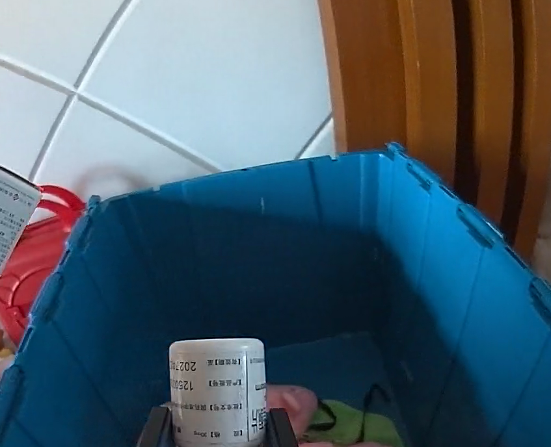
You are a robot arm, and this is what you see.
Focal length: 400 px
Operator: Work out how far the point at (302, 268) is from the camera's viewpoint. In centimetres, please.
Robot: Approx. 55 cm
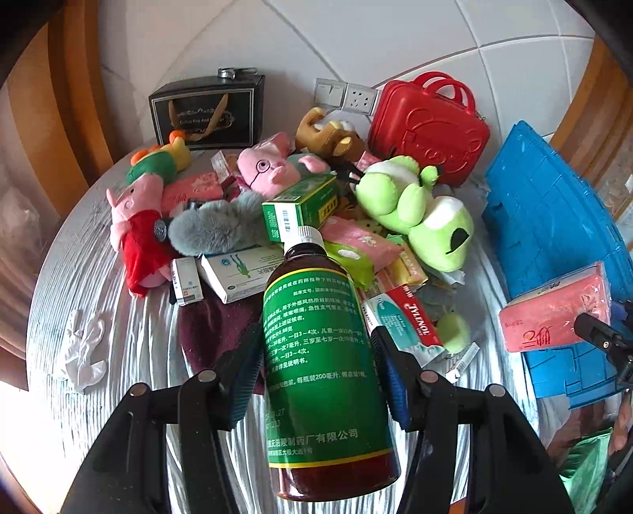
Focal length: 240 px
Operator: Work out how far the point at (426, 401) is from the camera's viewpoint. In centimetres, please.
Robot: Approx. 6 cm
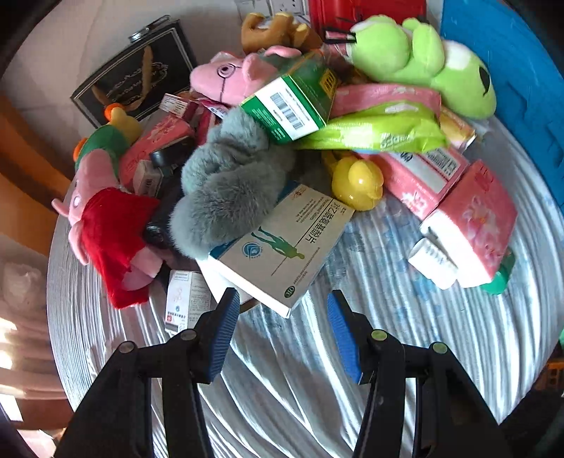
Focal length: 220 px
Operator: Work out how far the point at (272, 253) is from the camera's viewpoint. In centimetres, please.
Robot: Approx. 15 cm
